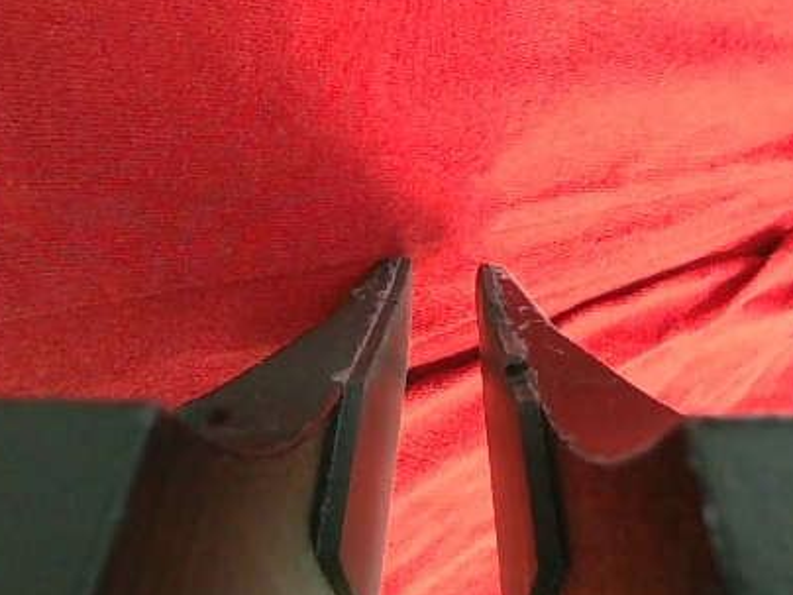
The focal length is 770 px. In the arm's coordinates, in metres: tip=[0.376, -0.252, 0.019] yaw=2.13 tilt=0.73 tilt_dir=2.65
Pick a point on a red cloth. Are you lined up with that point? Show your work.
Red cloth: at (222, 6)
Spot straight below the gripper: (430, 280)
Offset right in the picture ≈ -0.034 m
Offset up in the picture ≈ 0.060 m
Picture right, in the arm's axes = (cos(yaw), sin(yaw)) = (cos(2.13), sin(2.13)) = (-0.531, 0.848)
Picture up, in the arm's axes = (-sin(yaw), cos(yaw)) = (-0.848, -0.531)
Move = offset right * picture right + offset up * picture up = -0.034 * (-0.531, 0.848) + 0.060 * (-0.848, -0.531) = (-0.033, -0.061) m
Goal = tip + move = (0.376, -0.252) + (-0.033, -0.061) = (0.343, -0.313) m
Distance to move = sqrt((-0.033)^2 + (-0.061)^2) = 0.069 m
Lined up (within 0.02 m)? 0.069 >= 0.02, so no
